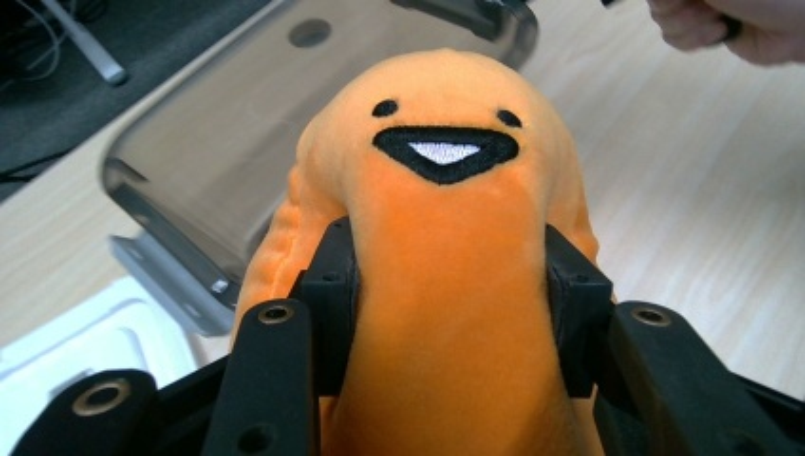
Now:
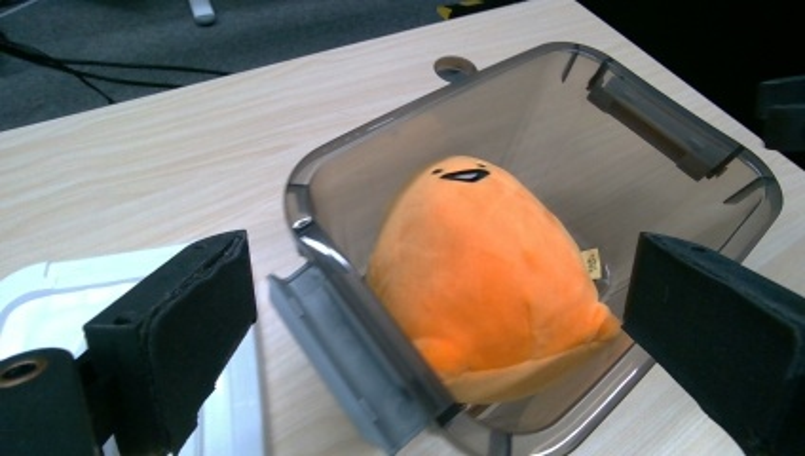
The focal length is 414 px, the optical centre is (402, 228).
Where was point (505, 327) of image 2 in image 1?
hidden
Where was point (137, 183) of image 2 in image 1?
[54, 254]
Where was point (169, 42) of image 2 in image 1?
[95, 114]
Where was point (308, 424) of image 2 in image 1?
hidden
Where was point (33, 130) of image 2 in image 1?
out of view
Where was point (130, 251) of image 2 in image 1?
[66, 313]
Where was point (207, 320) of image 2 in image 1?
on the gripper
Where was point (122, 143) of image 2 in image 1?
[30, 225]
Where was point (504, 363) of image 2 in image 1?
hidden
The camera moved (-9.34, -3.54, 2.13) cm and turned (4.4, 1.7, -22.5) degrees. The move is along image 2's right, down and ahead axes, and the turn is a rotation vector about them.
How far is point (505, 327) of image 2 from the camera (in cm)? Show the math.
In image 1: hidden, so can't triangulate
Estimated depth ≈ 18.8 cm
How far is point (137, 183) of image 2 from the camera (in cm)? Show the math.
In image 1: (54, 254)
Lens distortion: small
Corrected for the turn = (54, 254) rotated by (-4.4, -1.7, 22.5) degrees = (45, 145)
Shift in x = 45 − 137 = -92 px
Pixels from centre = 45 − 402 = -357 px
Depth = (focal length × move right − pixels from centre × move ahead) / shift = (414 × (-9.34) − (-357) × 2.13) / (-92) = (-3866.76 − (-760.41)) / (-92) = -3106.35 / (-92) = 33.8 cm
